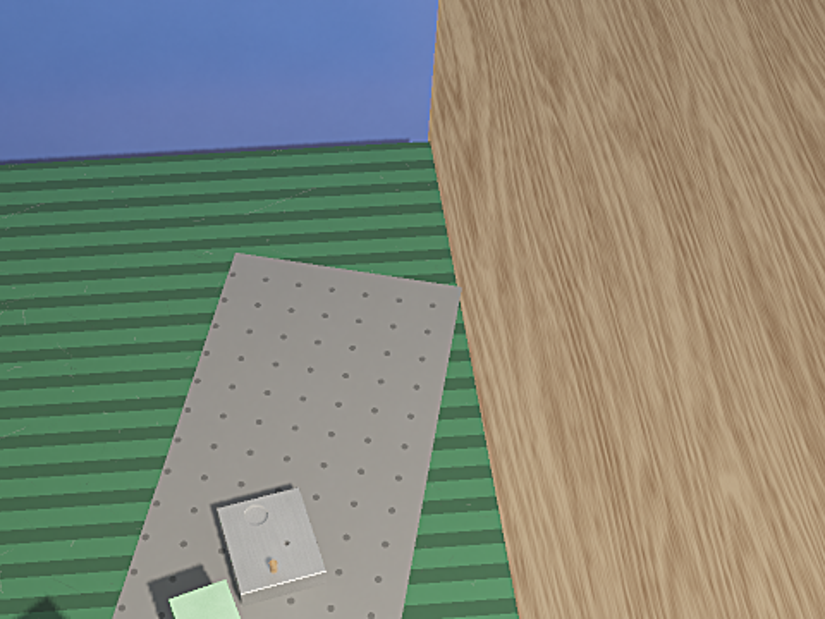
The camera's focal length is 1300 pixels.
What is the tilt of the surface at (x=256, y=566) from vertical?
90°.
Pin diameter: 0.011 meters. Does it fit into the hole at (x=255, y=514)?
Yes.
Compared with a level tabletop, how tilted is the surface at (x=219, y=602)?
0°.
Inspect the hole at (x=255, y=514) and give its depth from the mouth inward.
0.004 meters.
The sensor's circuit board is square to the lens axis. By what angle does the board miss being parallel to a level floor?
40°.
